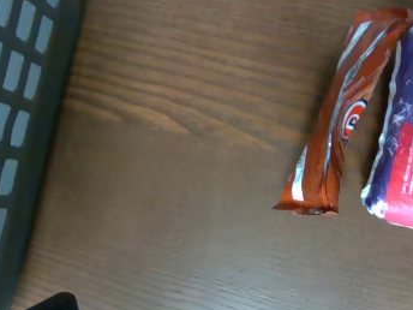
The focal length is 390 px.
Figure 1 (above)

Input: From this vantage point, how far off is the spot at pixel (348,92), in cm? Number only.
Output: 27.3
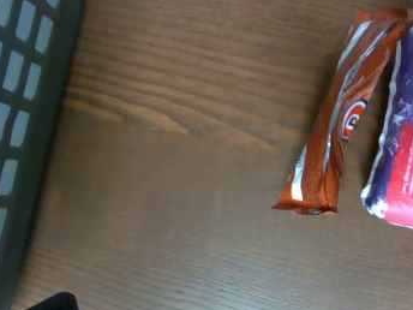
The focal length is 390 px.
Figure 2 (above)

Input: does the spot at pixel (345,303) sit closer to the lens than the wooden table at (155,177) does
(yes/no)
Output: Yes
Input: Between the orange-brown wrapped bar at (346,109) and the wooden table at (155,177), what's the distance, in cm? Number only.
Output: 16.5
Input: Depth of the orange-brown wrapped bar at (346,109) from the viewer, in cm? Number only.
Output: 28.0
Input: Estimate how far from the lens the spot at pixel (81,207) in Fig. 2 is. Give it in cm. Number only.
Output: 35.3
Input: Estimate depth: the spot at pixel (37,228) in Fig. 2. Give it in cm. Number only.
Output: 36.0
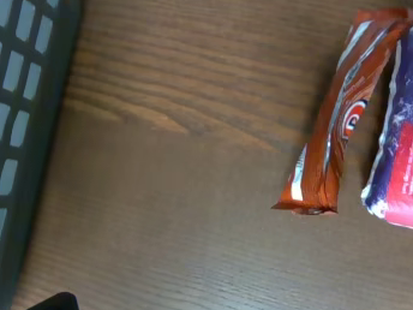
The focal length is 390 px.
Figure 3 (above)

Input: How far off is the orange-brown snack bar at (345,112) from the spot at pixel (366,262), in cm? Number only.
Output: 11.6
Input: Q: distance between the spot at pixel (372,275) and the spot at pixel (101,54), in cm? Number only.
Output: 29.7
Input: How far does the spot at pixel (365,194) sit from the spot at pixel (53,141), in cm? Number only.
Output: 27.0
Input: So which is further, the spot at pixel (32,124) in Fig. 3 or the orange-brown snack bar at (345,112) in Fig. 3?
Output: spot at pixel (32,124) in Fig. 3
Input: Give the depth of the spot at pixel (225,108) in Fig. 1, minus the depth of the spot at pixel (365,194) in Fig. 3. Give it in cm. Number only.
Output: 7.9
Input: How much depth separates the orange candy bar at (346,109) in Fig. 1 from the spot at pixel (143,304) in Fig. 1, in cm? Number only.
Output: 4.6
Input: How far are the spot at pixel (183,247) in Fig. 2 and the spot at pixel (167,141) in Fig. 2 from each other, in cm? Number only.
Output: 9.1
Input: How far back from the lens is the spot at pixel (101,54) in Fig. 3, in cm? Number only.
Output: 36.9
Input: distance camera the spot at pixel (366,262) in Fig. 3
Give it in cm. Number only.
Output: 28.2
